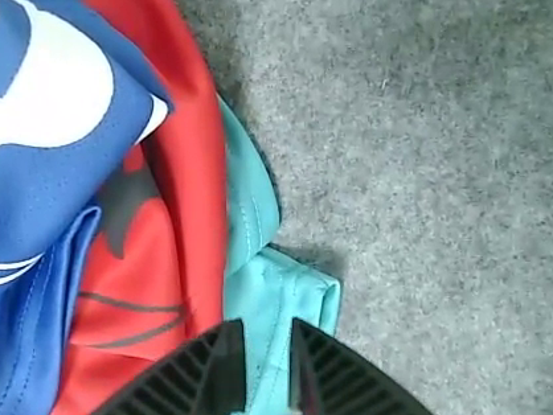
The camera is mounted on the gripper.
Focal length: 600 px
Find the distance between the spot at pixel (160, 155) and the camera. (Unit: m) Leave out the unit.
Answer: 0.200
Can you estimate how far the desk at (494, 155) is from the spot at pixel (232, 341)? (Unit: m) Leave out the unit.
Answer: 0.146
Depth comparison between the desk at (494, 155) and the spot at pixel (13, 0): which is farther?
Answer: desk at (494, 155)
